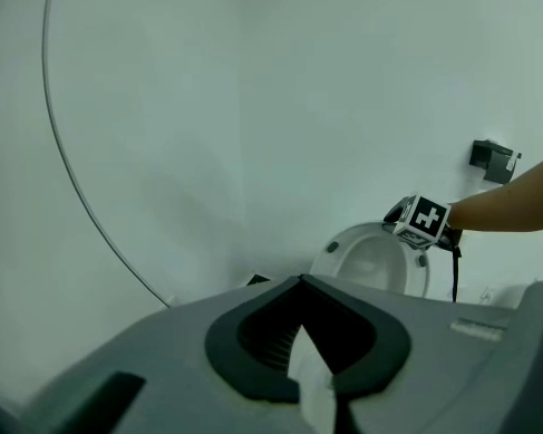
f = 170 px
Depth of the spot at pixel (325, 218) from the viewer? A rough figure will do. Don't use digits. Thirty inches.
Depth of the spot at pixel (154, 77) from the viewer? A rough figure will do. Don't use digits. Fourteen inches.
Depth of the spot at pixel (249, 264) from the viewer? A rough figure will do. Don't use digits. Forty-five inches.
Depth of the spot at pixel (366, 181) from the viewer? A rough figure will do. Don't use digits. Twenty-three inches.
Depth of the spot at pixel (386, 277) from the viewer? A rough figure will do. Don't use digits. Seventeen inches.
